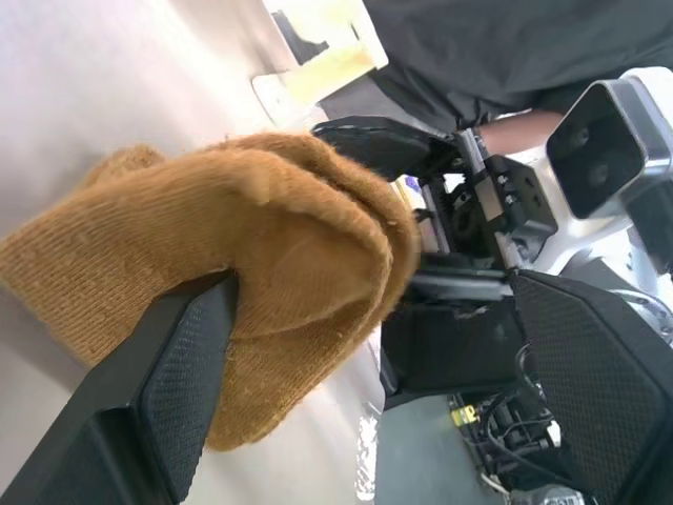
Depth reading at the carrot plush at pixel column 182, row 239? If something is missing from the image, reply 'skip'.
skip
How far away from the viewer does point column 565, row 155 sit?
The camera is 17.0 centimeters from point column 565, row 155.
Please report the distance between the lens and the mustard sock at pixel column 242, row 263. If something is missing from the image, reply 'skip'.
Around 10.5 centimeters.
